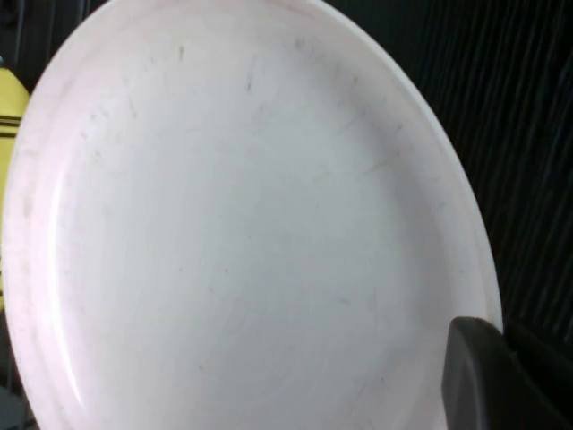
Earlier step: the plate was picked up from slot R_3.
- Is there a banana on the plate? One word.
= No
- Could you estimate how far the surface at (500,78) is from the camera? (in cm)
= 26.1
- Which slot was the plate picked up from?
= The plate was picked up from slot R_3.
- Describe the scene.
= A large pale plate with a pinkish tint and small dark marks fills most of the view. Behind it is a dark, ridged surface, with something yellow with dark stripes at the left edge. A dark gripper finger is visible at the lower right.
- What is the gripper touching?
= The dark gripper finger appears to be at the rim of a pale plate.
